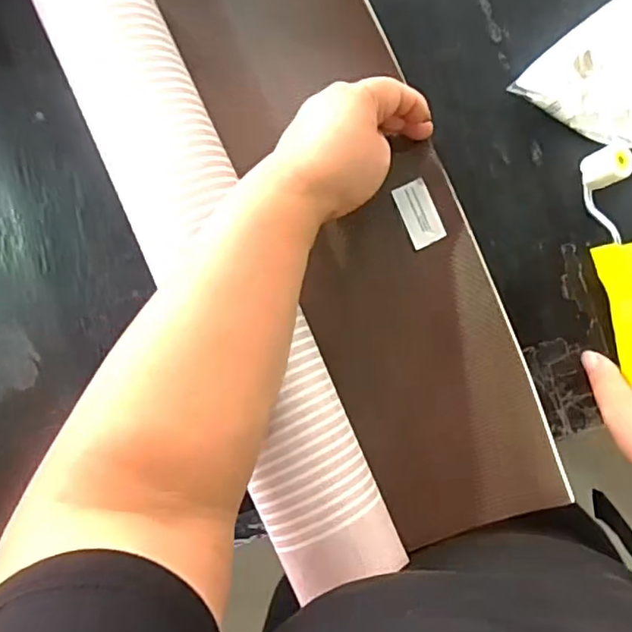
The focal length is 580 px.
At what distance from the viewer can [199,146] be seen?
1.292 feet

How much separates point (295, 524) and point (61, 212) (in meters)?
0.296

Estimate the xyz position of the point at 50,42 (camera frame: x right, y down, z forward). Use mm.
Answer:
(-179, -188, 424)

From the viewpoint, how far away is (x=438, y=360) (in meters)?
0.416

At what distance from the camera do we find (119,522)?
257 millimetres

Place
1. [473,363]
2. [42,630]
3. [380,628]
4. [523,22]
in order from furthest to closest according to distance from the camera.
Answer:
[523,22], [473,363], [380,628], [42,630]

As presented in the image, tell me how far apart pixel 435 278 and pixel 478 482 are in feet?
0.491

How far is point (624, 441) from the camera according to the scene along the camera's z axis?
359 mm

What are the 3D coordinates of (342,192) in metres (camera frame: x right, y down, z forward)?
(0.018, -0.075, 0.354)

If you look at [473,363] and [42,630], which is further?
[473,363]

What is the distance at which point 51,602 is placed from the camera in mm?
208

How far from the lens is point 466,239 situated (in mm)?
414

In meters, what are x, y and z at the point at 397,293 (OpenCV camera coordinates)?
(0.063, -0.017, 0.431)

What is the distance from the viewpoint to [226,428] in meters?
0.294

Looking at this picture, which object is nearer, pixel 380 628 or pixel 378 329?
pixel 380 628

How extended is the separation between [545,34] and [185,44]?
27.5cm

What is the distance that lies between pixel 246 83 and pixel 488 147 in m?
0.190

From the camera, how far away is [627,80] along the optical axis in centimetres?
40.7

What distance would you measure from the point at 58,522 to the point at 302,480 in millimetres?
147

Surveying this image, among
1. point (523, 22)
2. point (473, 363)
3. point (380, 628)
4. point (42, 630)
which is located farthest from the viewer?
point (523, 22)

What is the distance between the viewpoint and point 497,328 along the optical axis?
39.6 centimetres

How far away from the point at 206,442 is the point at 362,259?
20.3 centimetres

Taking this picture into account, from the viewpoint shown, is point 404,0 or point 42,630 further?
point 404,0
